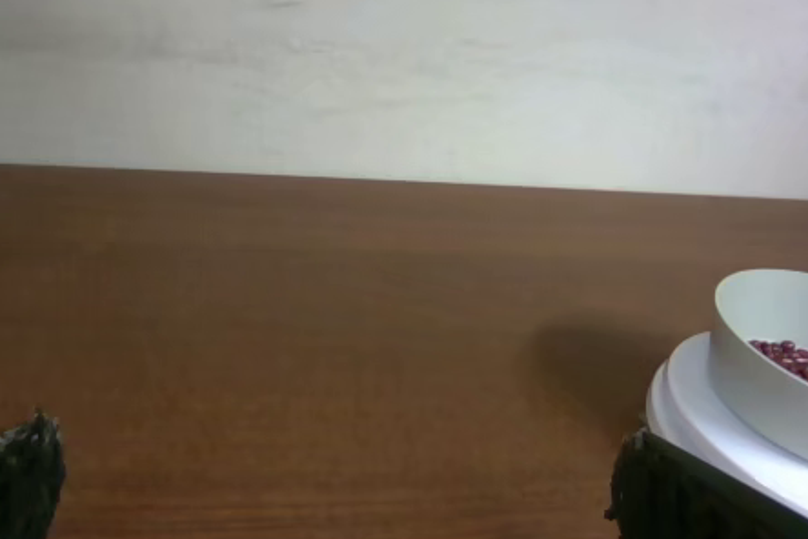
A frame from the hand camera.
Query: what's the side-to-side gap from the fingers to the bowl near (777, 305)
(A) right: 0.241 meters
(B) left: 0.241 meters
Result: A
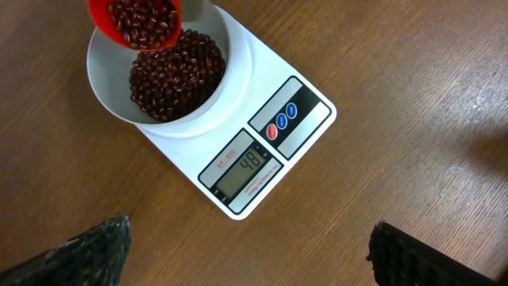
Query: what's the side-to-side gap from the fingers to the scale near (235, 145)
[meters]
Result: Left: 0.018 meters
